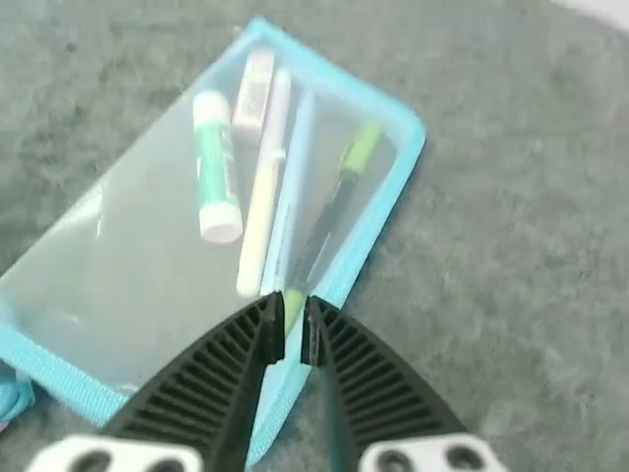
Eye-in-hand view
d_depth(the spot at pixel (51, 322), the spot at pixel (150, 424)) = 0.11 meters.
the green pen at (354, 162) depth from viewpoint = 0.26 meters.
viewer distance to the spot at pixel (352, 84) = 0.29 meters.
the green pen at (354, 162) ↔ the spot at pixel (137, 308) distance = 0.14 meters.
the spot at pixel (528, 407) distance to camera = 0.21 meters.
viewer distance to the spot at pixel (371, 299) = 0.22 meters.
